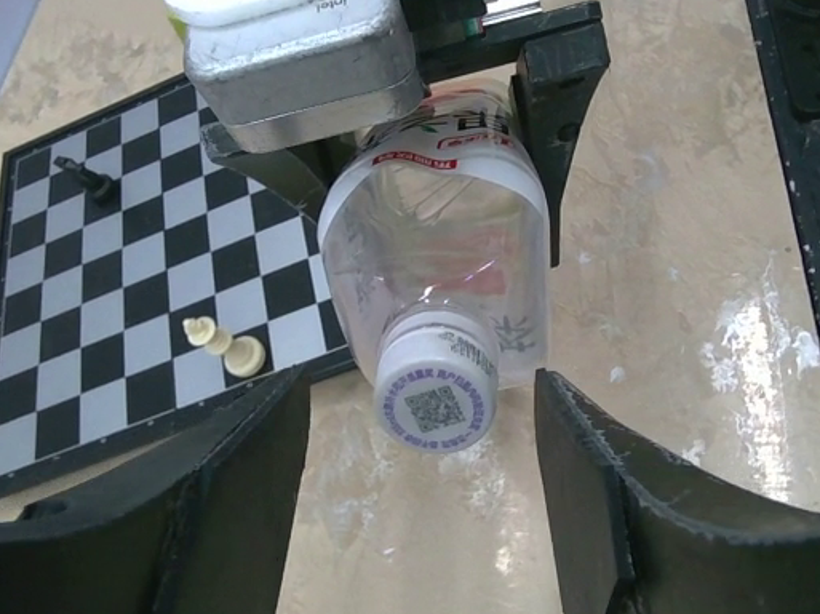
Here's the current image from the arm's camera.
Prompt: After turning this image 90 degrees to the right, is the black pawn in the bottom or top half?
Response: top

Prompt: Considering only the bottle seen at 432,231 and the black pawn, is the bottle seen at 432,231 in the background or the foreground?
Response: the foreground

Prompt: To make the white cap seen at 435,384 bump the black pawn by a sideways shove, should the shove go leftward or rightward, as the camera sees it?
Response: leftward

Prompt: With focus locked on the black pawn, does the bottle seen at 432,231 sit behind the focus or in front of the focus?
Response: in front of the focus

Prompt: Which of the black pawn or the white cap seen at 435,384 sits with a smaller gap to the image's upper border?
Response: the black pawn

